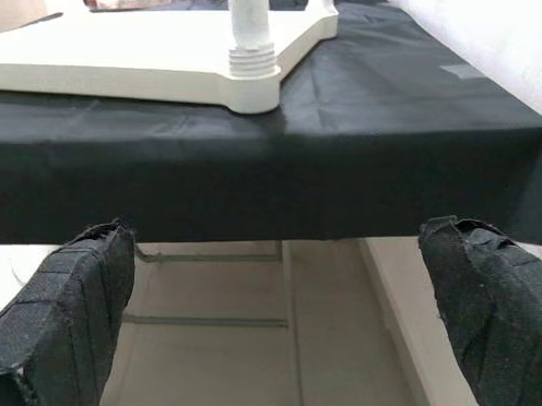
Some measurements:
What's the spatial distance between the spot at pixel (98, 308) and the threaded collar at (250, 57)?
Roughly 13.2in.
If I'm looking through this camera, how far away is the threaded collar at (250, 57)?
15.0in.
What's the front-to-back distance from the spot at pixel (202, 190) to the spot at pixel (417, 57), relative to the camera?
The gap is 8.0in.
